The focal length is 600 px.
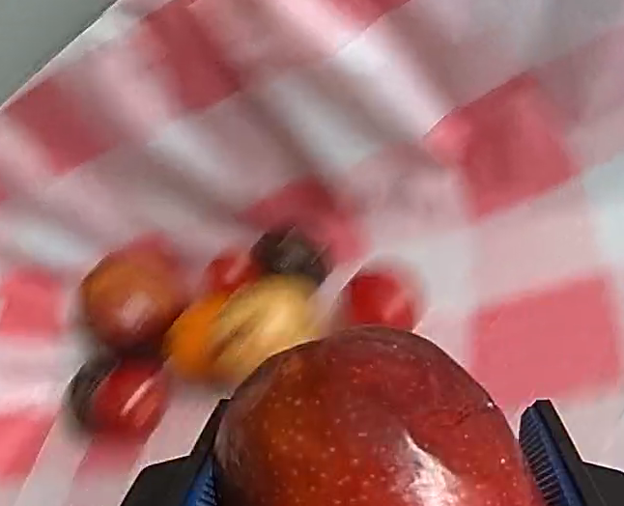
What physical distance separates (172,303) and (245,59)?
139 mm

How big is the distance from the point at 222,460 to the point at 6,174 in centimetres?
31.7

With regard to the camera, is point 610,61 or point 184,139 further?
point 184,139

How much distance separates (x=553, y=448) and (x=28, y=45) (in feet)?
3.632

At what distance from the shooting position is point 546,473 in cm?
8.7

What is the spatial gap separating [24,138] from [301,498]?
31.4cm

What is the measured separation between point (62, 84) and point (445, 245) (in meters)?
0.214

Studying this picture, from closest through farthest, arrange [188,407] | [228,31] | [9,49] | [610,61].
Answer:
[610,61] < [228,31] < [188,407] < [9,49]

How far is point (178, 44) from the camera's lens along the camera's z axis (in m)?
0.262

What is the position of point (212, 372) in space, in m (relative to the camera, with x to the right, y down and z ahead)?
(-0.046, 0.054, 0.264)

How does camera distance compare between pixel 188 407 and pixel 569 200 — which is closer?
pixel 569 200

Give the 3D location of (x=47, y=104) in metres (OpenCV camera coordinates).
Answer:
(-0.148, -0.081, 0.300)

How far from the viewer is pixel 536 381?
0.183 metres

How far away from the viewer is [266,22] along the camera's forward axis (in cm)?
23.8

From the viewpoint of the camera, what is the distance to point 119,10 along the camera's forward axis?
0.258 meters

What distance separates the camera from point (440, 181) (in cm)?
27.9

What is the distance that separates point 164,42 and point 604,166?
20.6 cm

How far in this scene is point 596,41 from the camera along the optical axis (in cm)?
21.4

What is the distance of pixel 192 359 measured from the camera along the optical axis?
27.1 cm

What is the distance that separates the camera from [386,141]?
270 millimetres

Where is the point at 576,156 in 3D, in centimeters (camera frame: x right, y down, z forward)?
(11.4, -4.3, 23.9)

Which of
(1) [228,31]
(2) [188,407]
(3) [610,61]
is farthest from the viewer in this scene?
(2) [188,407]

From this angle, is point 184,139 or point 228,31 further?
point 184,139
